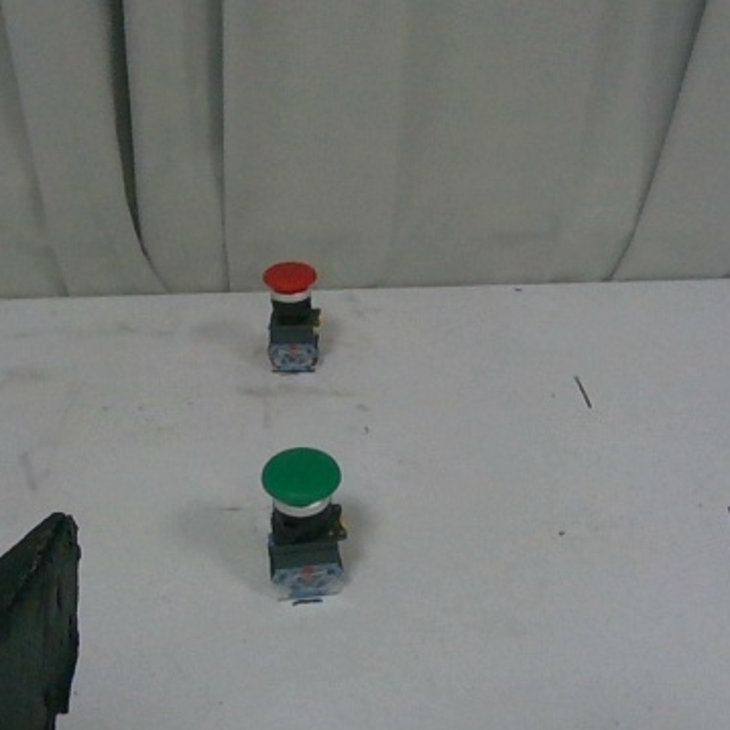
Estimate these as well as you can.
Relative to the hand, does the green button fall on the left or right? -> Left.
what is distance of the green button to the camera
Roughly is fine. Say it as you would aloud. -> Three hundred ninety-two millimetres.
